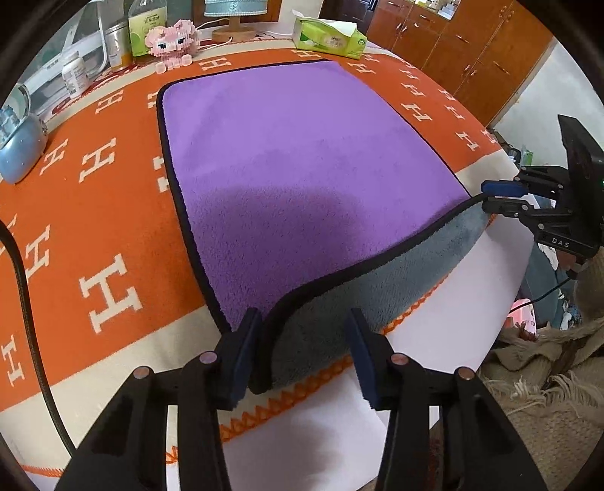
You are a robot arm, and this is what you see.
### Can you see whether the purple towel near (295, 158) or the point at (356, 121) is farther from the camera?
The point at (356, 121)

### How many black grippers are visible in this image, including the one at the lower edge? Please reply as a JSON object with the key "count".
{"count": 2}

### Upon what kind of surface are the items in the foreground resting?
They are resting on a table covered with an orange and cream cloth bearing a repeated H-shaped pattern.

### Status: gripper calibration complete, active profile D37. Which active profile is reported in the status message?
Profile D37.

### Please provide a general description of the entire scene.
A purple towel with a dark border and a grey underside is spread on a patterned tablecloth, with its near edge being folded or lifted. Black grippers are positioned at the near edge and at the right side of the towel. Various household items, including a pink figurine and a green package, stand at the far side of the table, with brown wooden cabinets in the background.

